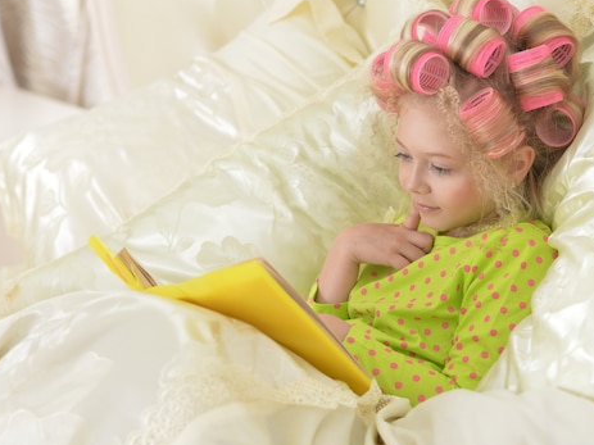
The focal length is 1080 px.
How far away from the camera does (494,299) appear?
132 cm

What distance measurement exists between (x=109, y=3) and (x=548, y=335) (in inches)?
66.0

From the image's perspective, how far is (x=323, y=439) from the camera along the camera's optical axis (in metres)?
1.14

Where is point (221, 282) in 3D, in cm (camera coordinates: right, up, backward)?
(-8, -6, -113)

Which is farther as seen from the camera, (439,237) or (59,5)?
(59,5)

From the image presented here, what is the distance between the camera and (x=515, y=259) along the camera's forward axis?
1.34 metres

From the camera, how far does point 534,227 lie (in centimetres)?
139

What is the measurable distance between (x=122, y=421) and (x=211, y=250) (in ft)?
1.83

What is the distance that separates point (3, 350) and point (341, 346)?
1.29ft

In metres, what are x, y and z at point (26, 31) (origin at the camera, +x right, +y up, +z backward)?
(-0.73, 0.51, -2.93)

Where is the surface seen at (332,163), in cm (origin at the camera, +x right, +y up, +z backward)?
(6, 9, -167)

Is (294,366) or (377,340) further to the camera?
(377,340)

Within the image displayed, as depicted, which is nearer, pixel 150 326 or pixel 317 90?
pixel 150 326

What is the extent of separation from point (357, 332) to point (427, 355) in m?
0.10

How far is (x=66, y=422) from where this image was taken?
110 cm

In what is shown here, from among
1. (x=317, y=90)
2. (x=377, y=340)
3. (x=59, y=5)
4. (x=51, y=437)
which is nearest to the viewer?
(x=51, y=437)

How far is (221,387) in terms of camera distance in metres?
1.11

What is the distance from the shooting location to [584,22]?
57.4 inches

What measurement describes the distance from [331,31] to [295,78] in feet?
0.34

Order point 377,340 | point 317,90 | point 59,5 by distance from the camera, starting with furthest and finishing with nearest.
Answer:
point 59,5 → point 317,90 → point 377,340

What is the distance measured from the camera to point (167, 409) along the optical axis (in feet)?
3.56

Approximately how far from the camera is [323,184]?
1658 mm

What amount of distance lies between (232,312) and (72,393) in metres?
0.19
